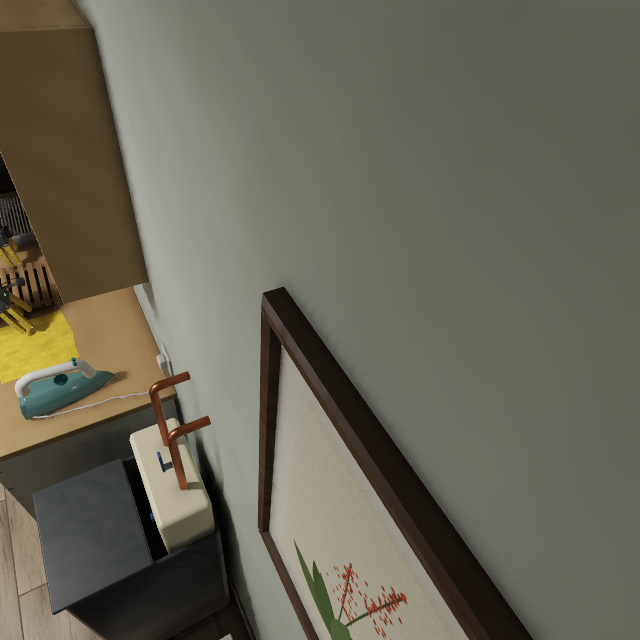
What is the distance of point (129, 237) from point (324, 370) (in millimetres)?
984

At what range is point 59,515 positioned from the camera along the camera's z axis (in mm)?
1295

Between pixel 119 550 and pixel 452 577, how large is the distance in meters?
1.26

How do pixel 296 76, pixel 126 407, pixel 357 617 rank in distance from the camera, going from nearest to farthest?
pixel 296 76
pixel 357 617
pixel 126 407

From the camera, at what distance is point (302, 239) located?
342 mm

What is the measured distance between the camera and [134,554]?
124.8cm

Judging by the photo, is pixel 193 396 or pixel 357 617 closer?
pixel 357 617

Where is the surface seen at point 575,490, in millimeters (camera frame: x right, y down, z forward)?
(102, 68, 187)

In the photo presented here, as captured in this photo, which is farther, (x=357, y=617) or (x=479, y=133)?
(x=357, y=617)

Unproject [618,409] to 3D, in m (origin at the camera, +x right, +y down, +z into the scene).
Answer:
(0.102, 0.031, 0.160)

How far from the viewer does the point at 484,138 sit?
0.574ft

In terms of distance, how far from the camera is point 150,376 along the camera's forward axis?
160.7 centimetres

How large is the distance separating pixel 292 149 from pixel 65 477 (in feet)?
5.46

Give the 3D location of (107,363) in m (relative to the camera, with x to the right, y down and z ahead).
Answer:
(-0.736, 0.151, 1.625)

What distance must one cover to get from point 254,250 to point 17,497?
158.2 centimetres

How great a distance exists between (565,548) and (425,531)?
0.09m

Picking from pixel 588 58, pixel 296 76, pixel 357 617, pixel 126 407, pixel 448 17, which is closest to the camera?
pixel 588 58

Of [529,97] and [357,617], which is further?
[357,617]

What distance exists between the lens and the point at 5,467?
4.633 ft

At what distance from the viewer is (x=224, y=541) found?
1710 millimetres

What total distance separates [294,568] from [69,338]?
1356 millimetres

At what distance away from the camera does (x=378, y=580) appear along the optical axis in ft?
1.26

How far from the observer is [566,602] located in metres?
0.21
